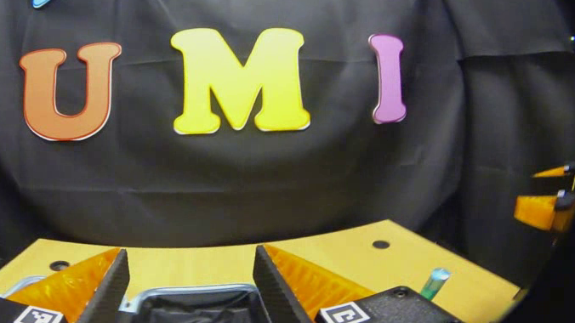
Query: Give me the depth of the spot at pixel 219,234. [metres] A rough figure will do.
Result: around 0.70 metres
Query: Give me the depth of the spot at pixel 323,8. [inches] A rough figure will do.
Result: around 28 inches
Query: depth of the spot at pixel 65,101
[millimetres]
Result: around 493 millimetres
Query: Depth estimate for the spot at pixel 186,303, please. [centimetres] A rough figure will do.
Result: around 39 centimetres
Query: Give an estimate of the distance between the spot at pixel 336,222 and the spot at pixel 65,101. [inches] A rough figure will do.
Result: around 34 inches
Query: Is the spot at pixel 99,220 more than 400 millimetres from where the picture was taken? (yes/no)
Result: yes
